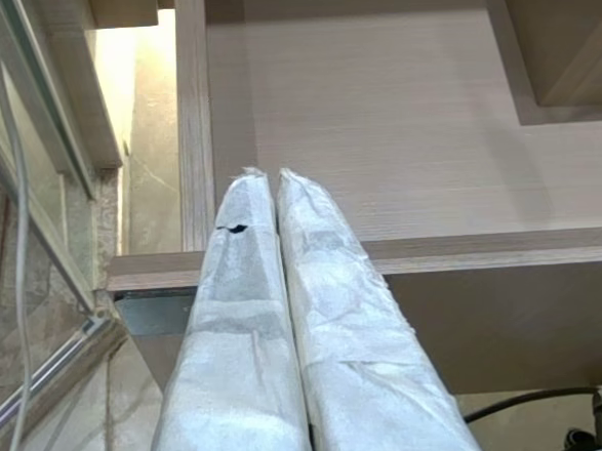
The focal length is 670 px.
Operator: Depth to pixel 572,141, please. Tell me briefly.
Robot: The depth is 482 mm.
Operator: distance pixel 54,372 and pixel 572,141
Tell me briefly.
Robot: It comes to 443 mm.
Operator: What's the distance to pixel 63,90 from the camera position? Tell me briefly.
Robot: Pixel 63,90 sits about 519 mm away.
